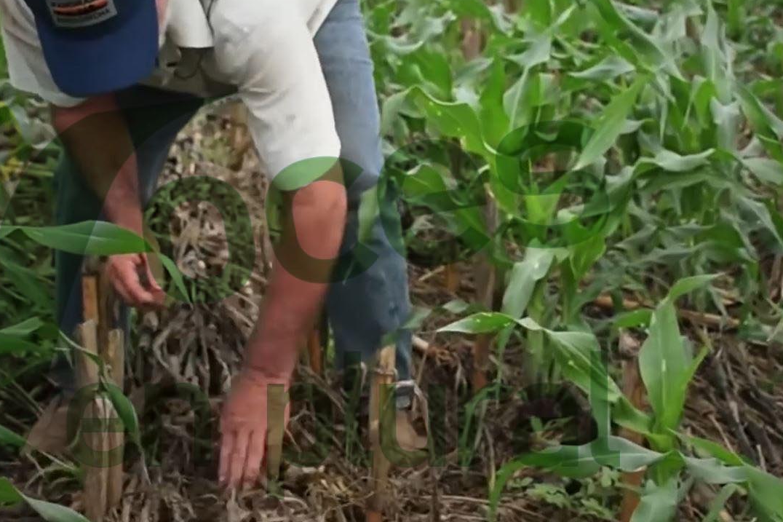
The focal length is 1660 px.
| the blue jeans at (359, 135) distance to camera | 2.7 metres |
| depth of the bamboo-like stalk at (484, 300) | 2.9 metres |
